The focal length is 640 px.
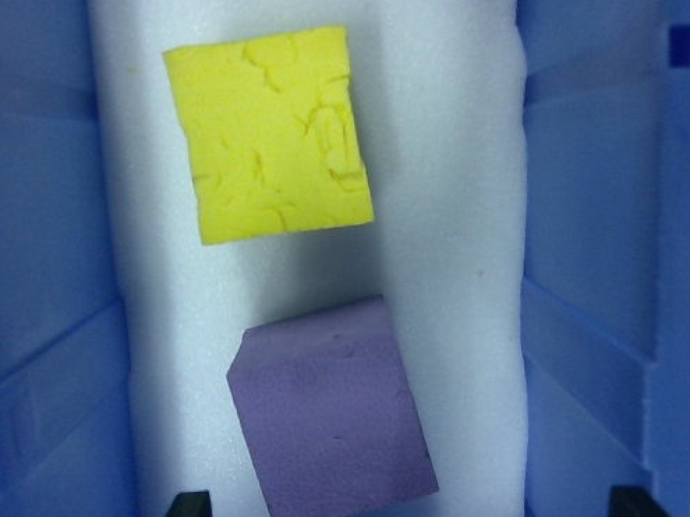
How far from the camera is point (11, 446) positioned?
0.605 ft

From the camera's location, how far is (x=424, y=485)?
0.223 meters

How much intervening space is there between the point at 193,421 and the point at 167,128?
0.121m

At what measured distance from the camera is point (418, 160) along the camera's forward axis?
0.257 meters

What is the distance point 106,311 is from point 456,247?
140mm

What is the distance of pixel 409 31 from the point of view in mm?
250

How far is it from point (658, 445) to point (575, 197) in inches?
3.28

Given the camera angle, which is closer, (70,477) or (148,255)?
(70,477)

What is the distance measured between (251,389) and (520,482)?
140 millimetres

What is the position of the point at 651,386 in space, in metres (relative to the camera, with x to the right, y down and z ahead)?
(0.084, 0.035, 0.174)

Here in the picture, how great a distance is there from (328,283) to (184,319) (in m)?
0.061

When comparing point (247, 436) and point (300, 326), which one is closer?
point (247, 436)

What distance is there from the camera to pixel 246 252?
262 millimetres

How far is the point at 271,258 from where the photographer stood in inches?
10.33

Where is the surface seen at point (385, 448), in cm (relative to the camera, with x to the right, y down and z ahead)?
(1.4, 6.5, 22.1)

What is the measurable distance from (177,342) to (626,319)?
17.2 centimetres

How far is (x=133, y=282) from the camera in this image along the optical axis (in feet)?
0.864

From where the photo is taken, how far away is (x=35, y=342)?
0.660 feet

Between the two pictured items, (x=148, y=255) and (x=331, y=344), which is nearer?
(x=331, y=344)

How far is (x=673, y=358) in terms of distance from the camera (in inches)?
6.78

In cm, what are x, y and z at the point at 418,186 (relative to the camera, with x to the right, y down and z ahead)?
(3.0, -2.9, 25.9)
